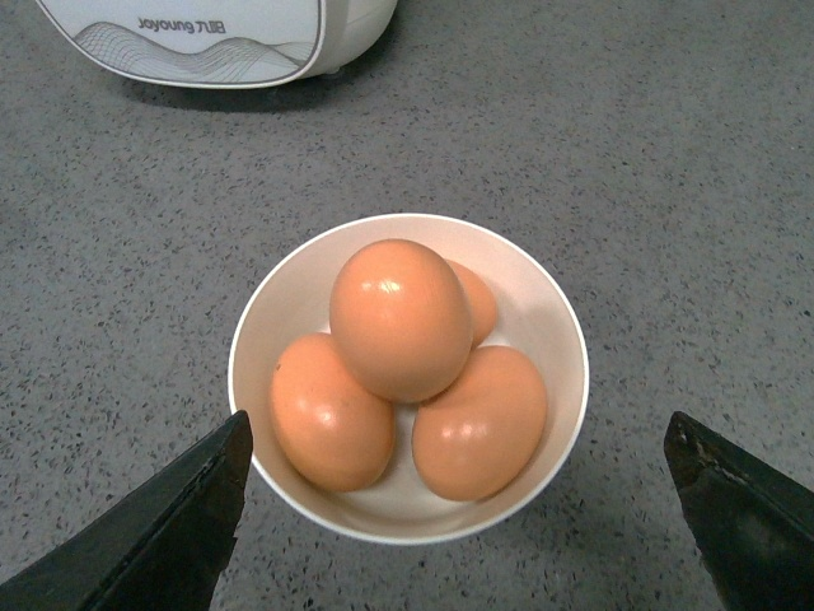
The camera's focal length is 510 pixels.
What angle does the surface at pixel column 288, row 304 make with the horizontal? around 55°
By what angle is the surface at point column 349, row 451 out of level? around 42°
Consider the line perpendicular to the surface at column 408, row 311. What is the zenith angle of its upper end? around 37°
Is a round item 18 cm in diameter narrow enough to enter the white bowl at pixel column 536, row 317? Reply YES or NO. NO
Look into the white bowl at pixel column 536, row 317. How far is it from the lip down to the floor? around 4 cm
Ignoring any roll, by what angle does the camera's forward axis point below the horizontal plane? around 58°
